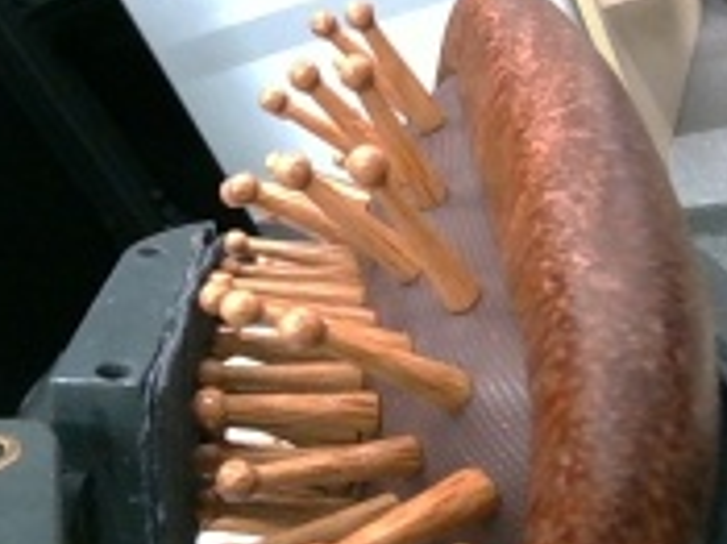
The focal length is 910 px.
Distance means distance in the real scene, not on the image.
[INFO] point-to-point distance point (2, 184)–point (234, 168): 0.5 m.
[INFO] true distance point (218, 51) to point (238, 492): 1.6 m.
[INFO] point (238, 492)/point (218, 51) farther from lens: Point (218, 51).
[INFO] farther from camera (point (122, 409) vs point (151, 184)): Point (151, 184).
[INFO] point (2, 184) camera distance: 1.4 m.
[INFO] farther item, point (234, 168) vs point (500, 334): Point (234, 168).
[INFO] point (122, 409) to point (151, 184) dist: 1.5 m.
